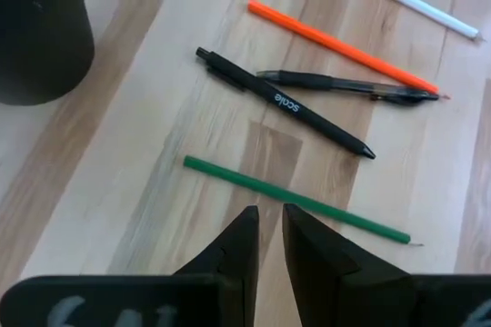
Q1. After mirroring the image left-to-right, on which side of the gripper, right or left, would the green pencil @ x=195, y=163 sit?
A1. Right

Q2. If the arm carries something sideways from the orange pencil @ x=292, y=24 to the green pencil @ x=195, y=163, which direction does it move across the picture, right or left?
A2. Left

